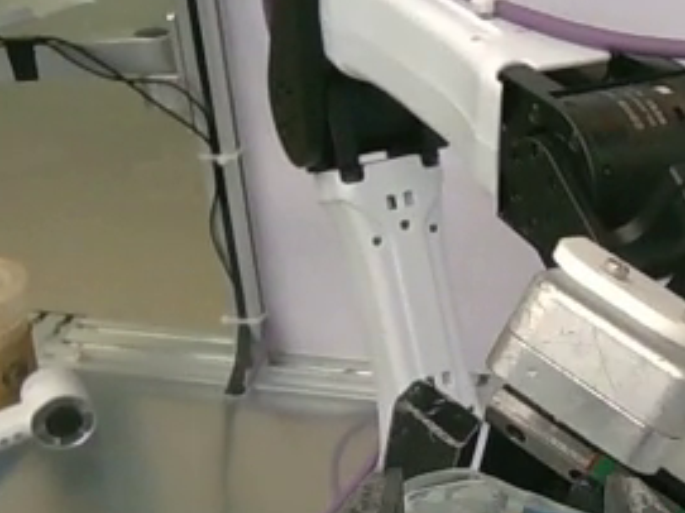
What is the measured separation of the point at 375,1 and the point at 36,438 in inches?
21.71

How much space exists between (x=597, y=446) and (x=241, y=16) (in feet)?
2.185

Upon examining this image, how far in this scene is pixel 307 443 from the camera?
0.879 m

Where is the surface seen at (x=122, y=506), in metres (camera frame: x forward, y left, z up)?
(0.828, 0.177, -0.205)

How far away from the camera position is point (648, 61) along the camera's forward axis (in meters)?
0.363

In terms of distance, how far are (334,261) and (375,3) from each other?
487 millimetres

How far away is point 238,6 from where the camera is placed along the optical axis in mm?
847

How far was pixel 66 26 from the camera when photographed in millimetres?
848

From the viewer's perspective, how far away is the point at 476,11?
423mm

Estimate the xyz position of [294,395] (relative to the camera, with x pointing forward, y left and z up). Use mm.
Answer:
(947, 43, -132)

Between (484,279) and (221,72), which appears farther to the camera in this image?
(484,279)

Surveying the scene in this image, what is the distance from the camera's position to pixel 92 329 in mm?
1048

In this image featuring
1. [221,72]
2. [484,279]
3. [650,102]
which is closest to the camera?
[650,102]

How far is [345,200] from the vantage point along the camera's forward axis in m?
0.555

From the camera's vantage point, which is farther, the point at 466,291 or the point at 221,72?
the point at 466,291

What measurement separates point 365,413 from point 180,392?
180mm

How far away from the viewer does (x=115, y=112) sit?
91.3 centimetres

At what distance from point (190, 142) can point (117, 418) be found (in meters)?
0.260

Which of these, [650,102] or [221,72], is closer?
[650,102]

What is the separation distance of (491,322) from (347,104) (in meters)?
0.435

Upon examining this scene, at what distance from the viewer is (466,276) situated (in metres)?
0.913

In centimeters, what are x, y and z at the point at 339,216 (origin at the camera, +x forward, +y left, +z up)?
(56.5, 0.0, 2.1)

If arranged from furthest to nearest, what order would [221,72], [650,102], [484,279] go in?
[484,279], [221,72], [650,102]
